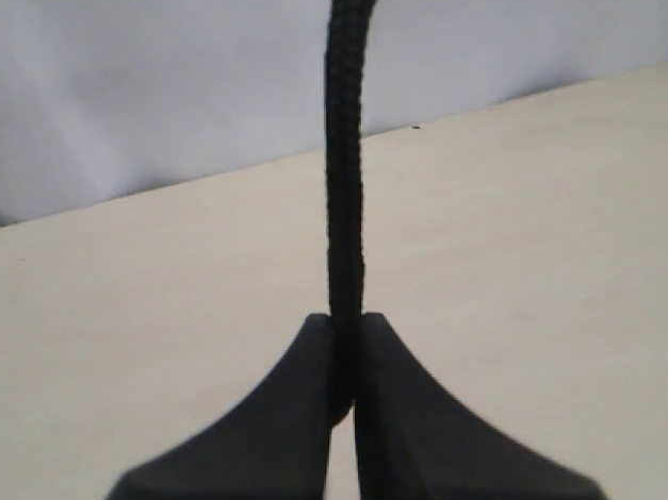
The distance from the camera to the spot at <115, 237> is forty-seven centimetres.
Looking through the camera, the spot at <617, 207> is about thirty-seven centimetres away.
In camera coordinates, the spot at <403, 63> has a depth of forty-five centimetres.
The range from the camera to the spot at <52, 467> is thirty-two centimetres.
The Euclidean distance from the spot at <115, 237> to the spot at <271, 40> measures twenty-two centimetres.
Along the camera's viewing axis, the spot at <271, 40> is forty-one centimetres out.
The camera is separated from the spot at <34, 293> by forty-four centimetres.
